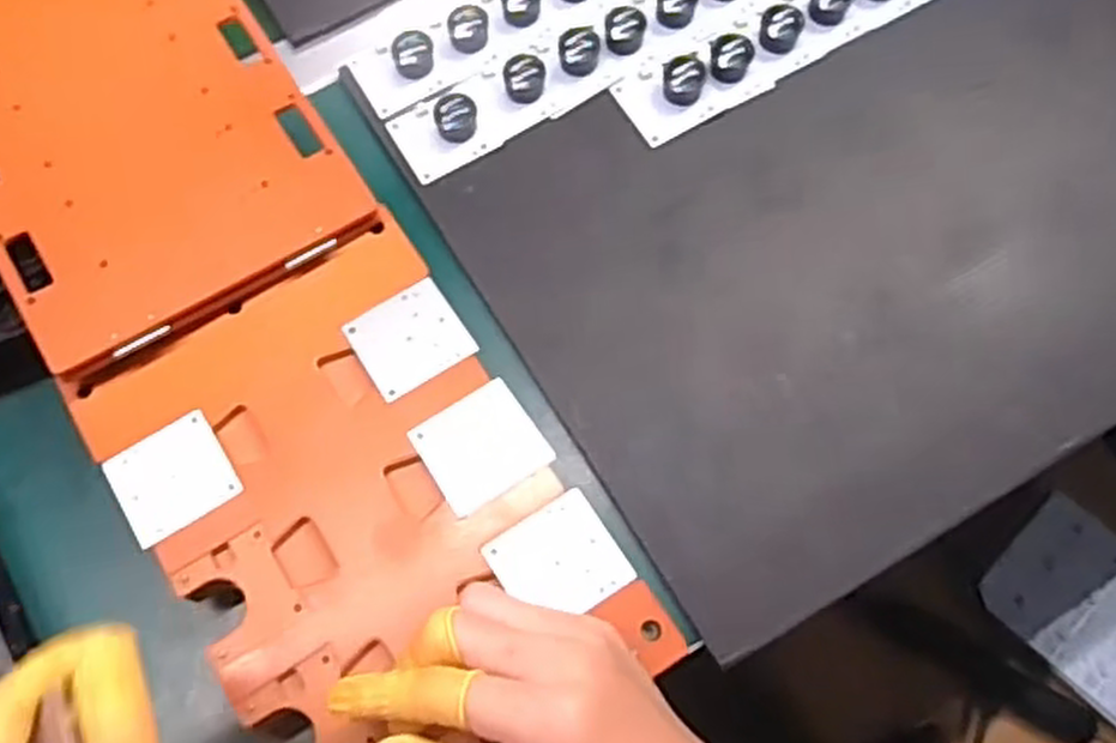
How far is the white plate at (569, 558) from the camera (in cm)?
39.0
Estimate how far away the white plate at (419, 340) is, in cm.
43.3
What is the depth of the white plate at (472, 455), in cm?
41.4
